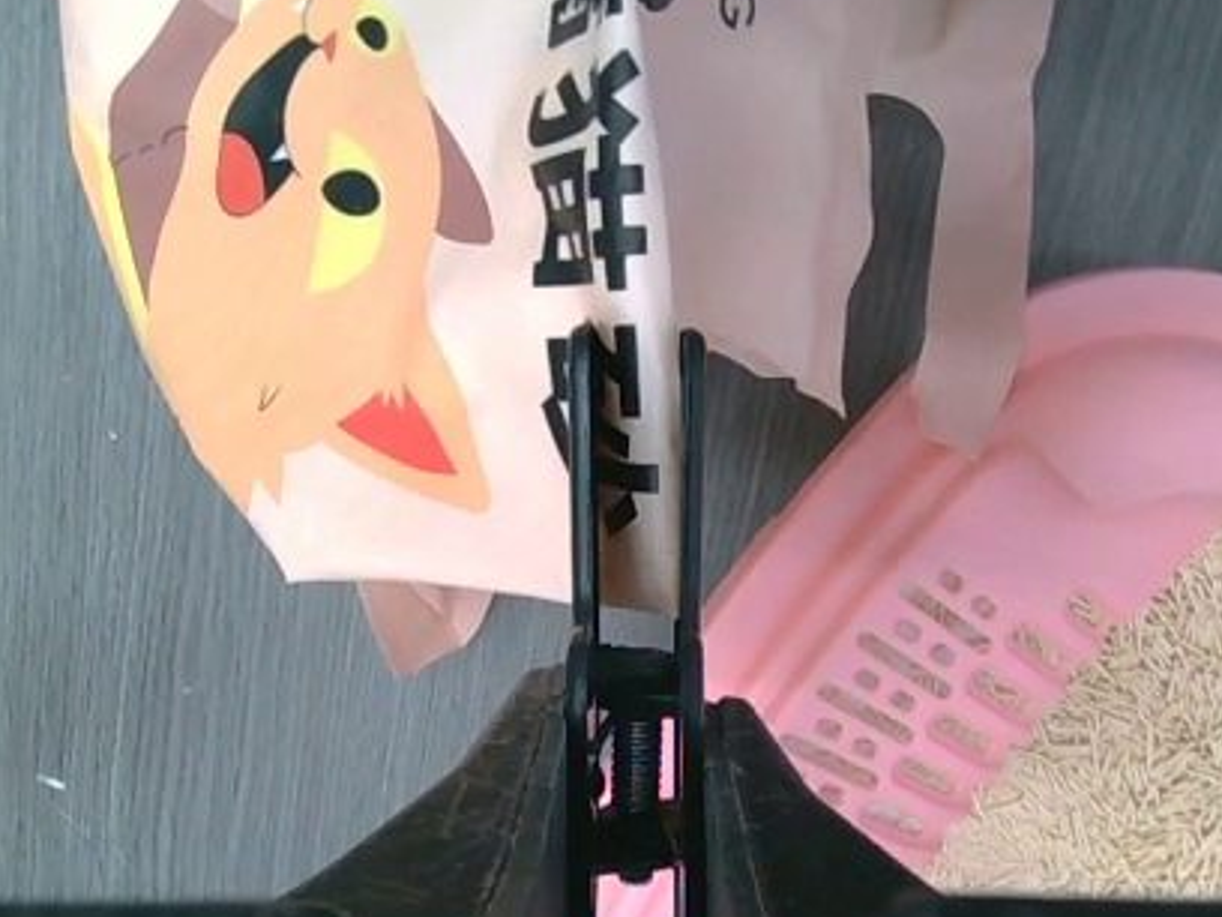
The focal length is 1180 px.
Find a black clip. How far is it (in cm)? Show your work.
Pixel: (630, 696)
Endpoints: (564, 708), (702, 708)
Span in pixels = 702 - 564 = 138 px
True span ≈ 1.6 cm
Depth = focal length · true span / span in pixels = 1180 · 1.6 / 138 = 13.7 cm
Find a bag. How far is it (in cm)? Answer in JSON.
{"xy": [369, 154], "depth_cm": 18.8}
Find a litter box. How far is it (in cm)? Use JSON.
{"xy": [1187, 403], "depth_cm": 21.8}
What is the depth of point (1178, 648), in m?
0.333
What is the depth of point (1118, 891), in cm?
35.7
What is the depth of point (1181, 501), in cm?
22.5
